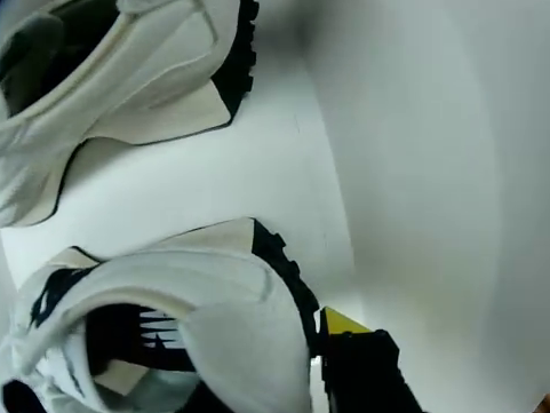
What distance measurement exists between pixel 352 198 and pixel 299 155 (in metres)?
0.041

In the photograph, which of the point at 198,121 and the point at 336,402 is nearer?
the point at 336,402

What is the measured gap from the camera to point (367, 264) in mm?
135

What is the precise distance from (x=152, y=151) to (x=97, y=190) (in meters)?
0.053

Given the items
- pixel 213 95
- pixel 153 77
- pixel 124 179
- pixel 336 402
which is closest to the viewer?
pixel 336 402

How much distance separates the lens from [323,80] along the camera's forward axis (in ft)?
0.409

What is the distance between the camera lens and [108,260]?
0.142 metres

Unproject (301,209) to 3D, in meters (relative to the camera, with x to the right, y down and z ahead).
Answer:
(0.016, 0.002, 0.145)

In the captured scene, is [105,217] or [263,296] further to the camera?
[105,217]

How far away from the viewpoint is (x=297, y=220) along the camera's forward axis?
0.145 meters

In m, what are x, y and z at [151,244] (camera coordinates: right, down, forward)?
(-0.082, 0.023, 0.143)

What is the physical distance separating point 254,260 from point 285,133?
79 mm

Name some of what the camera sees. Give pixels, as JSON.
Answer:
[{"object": "shoebox", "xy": [444, 184]}]

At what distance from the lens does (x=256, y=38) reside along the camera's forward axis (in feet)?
0.432

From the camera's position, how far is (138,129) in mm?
115

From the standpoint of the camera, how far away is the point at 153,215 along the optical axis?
14.1 centimetres

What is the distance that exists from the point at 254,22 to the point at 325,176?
0.388ft

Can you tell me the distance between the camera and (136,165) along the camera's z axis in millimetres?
138
